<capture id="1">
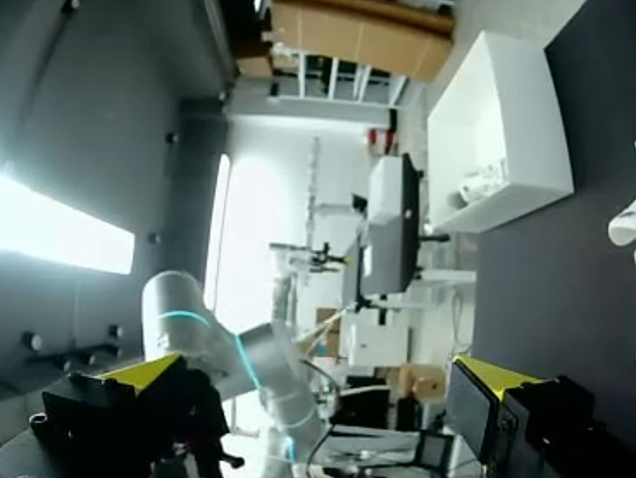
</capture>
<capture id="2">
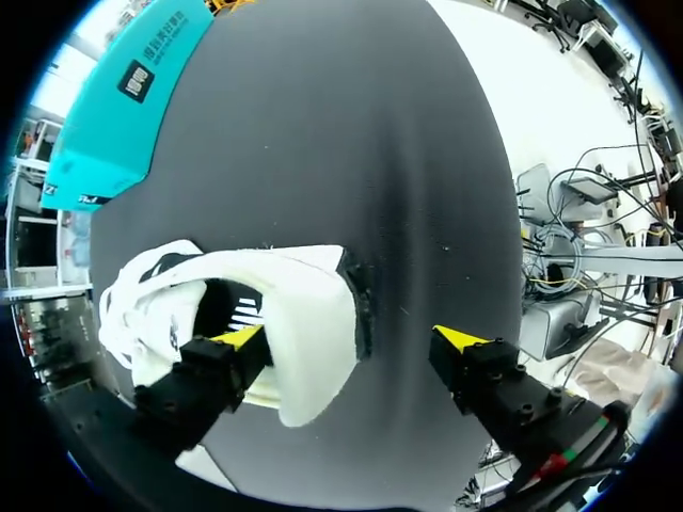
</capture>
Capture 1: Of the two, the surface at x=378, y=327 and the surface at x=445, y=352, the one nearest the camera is the surface at x=445, y=352.
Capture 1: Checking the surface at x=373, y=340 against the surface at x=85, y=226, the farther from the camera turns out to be the surface at x=373, y=340.
